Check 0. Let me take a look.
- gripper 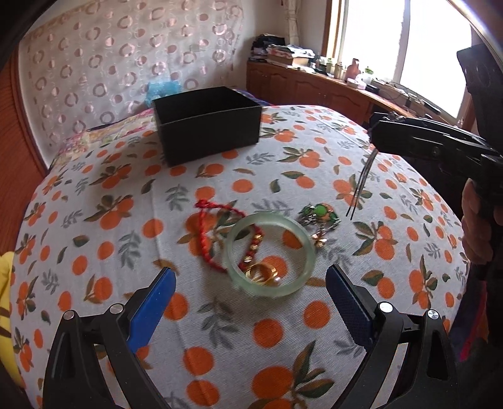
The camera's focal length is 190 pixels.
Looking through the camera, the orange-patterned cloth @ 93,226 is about 15.1cm away.
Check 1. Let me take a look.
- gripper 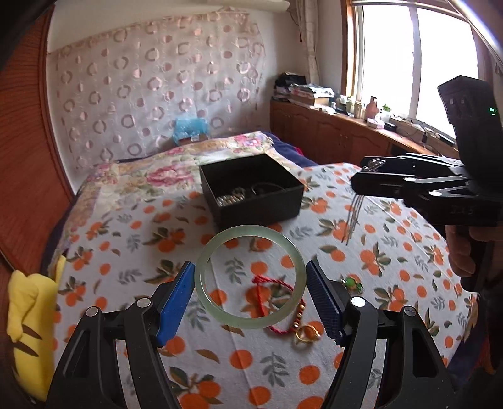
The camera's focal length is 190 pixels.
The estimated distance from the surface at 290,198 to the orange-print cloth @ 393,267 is 18.8cm.
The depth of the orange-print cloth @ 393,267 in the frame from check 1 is 21.7cm.
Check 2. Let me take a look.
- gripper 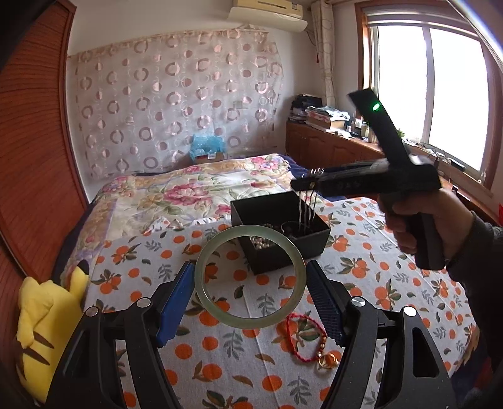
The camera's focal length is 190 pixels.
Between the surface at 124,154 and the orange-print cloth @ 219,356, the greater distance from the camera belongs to the surface at 124,154.
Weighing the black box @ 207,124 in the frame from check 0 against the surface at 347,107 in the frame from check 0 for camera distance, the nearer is the black box @ 207,124 in the frame from check 0.
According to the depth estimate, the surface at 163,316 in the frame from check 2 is 6.4cm from the camera.
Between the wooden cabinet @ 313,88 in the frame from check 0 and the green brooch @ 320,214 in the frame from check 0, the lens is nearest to the green brooch.
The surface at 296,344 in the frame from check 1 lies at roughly 15.5cm from the camera.
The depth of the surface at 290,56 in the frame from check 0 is 125.9cm.
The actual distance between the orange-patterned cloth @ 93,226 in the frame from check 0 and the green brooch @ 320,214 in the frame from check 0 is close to 23.2cm.
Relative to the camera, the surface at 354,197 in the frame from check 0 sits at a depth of 19.9cm.
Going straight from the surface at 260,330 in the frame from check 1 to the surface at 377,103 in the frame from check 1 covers 175.0cm.
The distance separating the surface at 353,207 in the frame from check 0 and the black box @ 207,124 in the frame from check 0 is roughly 18.6cm.
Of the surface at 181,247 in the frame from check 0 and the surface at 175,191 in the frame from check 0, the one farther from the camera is the surface at 175,191 in the frame from check 0.
